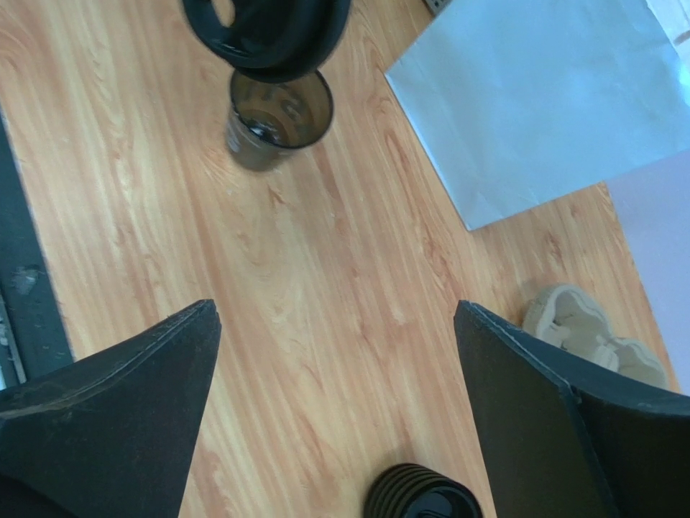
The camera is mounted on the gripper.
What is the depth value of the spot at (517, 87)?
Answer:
Roughly 40.9 centimetres from the viewpoint.
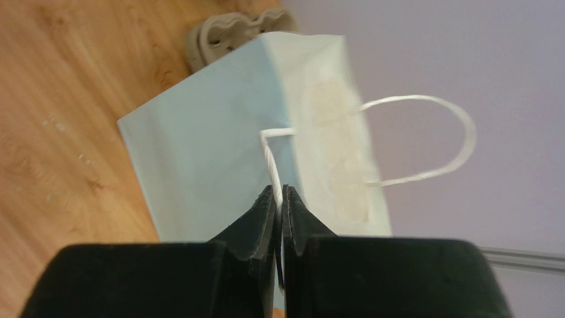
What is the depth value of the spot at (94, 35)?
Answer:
Roughly 35.6 centimetres from the viewpoint.
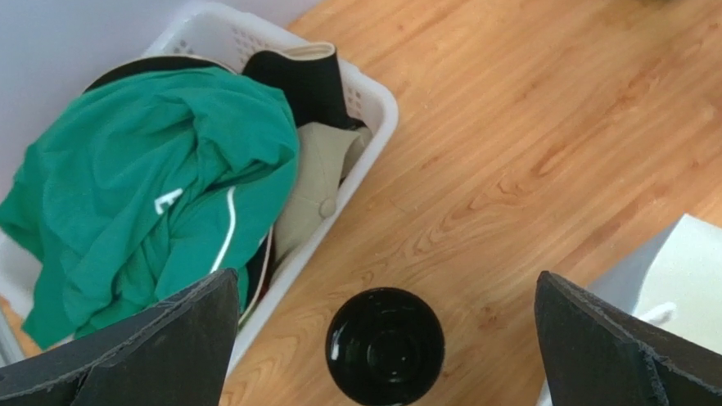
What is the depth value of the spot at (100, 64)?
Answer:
Roughly 56.1 centimetres from the viewpoint.
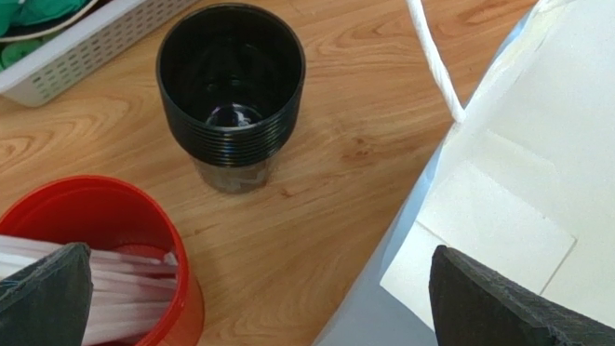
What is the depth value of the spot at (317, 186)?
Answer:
Roughly 49.4 centimetres from the viewpoint.
